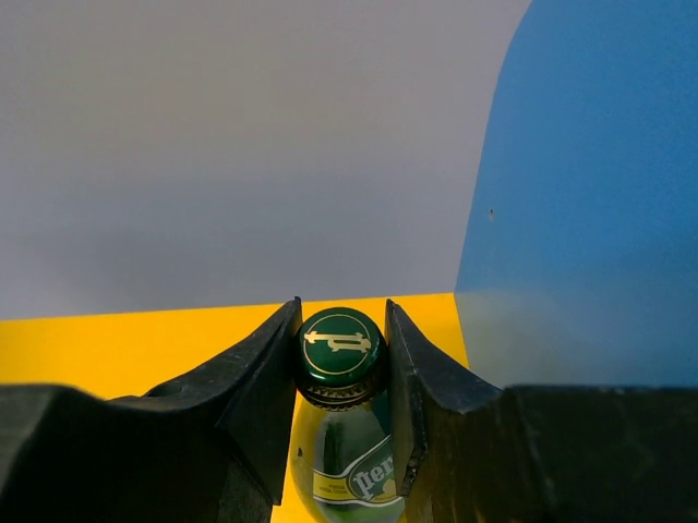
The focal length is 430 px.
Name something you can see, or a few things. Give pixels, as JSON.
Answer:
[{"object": "bottle", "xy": [344, 459]}]

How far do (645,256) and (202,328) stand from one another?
12.08 inches

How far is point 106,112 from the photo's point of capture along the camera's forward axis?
0.34 m

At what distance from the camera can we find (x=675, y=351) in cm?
9.7

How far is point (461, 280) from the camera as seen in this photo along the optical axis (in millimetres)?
315

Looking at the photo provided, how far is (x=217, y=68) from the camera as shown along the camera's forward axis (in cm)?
31.6

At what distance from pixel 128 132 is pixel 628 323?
382 mm

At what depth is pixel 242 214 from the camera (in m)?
0.43

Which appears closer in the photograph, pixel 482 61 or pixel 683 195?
pixel 683 195

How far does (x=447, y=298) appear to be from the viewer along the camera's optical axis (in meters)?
0.35

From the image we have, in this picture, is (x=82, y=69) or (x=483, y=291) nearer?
(x=483, y=291)

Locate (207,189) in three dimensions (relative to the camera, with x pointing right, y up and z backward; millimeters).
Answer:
(-142, 67, -405)

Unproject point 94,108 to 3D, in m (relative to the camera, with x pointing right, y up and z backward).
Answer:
(-0.212, 0.121, -0.341)

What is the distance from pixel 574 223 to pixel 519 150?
56 millimetres

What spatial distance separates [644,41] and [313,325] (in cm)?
10.9

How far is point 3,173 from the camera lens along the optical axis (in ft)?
1.29

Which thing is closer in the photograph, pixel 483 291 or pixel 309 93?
pixel 483 291

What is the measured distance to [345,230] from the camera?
447mm
